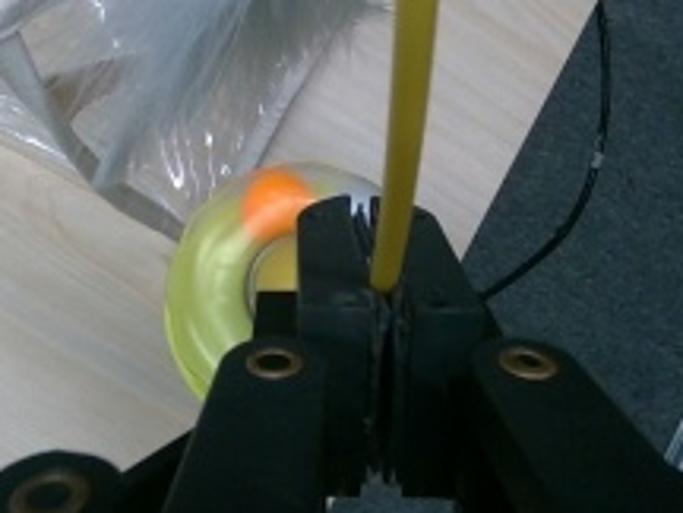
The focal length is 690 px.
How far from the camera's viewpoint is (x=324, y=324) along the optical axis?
3.36 inches

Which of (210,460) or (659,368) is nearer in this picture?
(210,460)

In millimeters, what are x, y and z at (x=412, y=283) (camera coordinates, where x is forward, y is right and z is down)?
(88, 9, 3)

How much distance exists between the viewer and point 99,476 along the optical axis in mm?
60

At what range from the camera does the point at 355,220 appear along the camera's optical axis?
0.406 ft

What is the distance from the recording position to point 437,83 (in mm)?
401

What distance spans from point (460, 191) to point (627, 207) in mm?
817

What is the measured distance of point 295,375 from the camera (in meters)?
0.07

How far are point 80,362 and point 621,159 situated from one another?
3.232ft

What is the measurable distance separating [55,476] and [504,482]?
4.0cm

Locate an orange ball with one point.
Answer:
(273, 201)

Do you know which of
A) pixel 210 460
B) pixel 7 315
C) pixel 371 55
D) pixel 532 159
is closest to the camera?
pixel 210 460

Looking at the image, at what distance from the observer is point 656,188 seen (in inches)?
44.44

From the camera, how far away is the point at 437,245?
0.10m

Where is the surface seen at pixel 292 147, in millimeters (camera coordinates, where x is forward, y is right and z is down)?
(384, -28, -62)

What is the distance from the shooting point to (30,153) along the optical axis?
35.9 centimetres

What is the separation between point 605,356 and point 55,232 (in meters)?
0.94

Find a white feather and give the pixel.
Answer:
(232, 7)

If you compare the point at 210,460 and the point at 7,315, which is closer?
the point at 210,460
